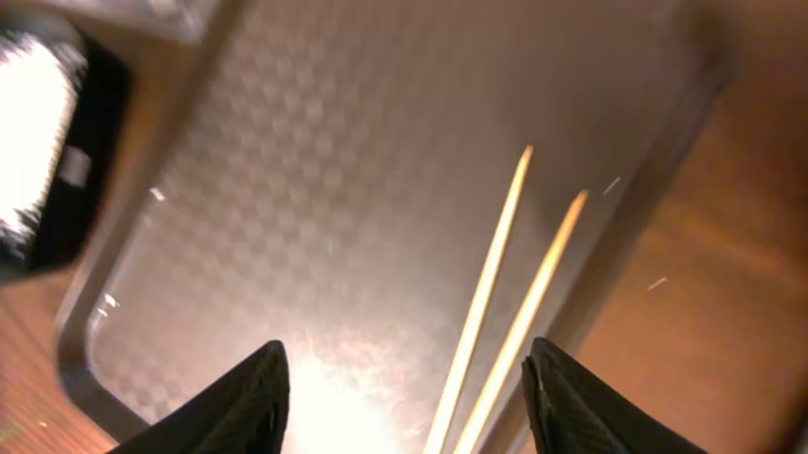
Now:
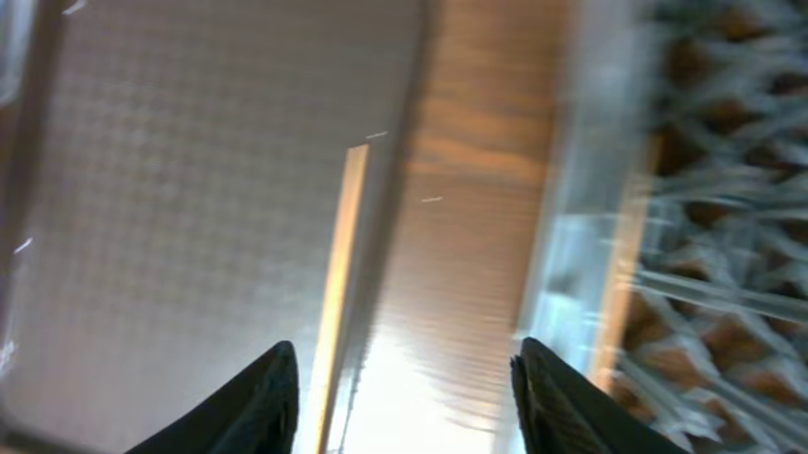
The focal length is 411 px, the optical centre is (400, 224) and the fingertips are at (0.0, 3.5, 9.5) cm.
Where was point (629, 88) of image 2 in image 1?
out of view
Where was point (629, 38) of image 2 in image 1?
out of view
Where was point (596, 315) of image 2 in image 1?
out of view
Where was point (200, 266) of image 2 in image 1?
[345, 277]
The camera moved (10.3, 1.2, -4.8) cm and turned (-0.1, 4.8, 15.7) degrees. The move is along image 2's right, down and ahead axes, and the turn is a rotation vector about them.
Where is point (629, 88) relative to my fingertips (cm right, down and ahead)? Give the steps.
In image 1: out of view, so can't triangulate
Estimated depth ≈ 24.9 cm
Right of the camera = (x - centre x) × depth / focal length = (629 - 400) × 24.9 / 411 = 13.9 cm
Down from the camera = (y - centre y) × depth / focal length = (88 - 224) × 24.9 / 411 = -8.2 cm
From the fingertips = (right, down, depth) - fingertips = (13.9, -8.2, 24.9) - (0.0, 3.5, 9.5) = (13.9, -11.7, 15.4) cm
Between the fingers? no
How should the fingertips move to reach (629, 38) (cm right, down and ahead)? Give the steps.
In image 1: out of view, so can't triangulate
Estimated depth ≈ 25.1 cm
Right of the camera ≈ 14.2 cm
Down from the camera ≈ -11.5 cm
From the fingertips = (right, down, depth) - fingertips = (14.2, -11.5, 25.1) - (0.0, 3.5, 9.5) = (14.2, -15.0, 15.6) cm
Between the fingers? no
